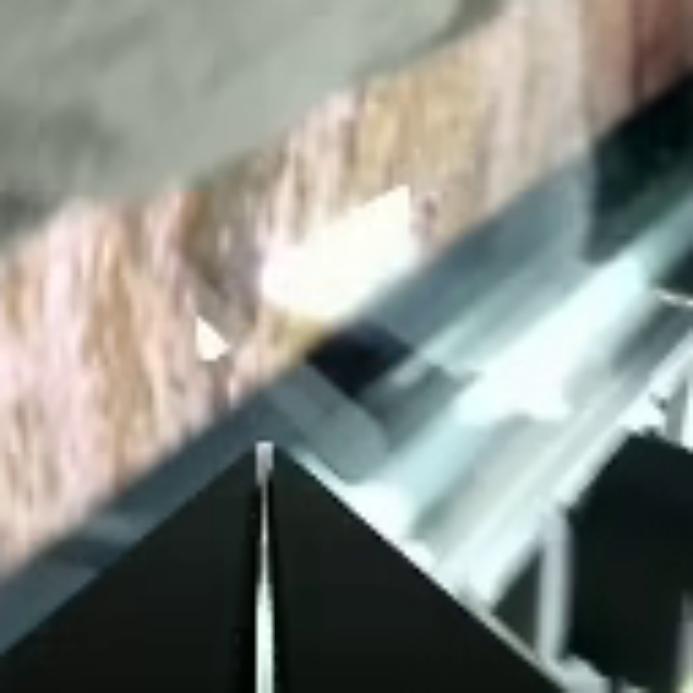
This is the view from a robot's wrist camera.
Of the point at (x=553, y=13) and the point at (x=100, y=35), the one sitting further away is the point at (x=553, y=13).
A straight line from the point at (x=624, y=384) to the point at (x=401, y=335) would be 28.0 centimetres long.
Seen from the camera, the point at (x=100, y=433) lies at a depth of 41.3 centimetres.
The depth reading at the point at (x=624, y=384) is 81.0 centimetres.
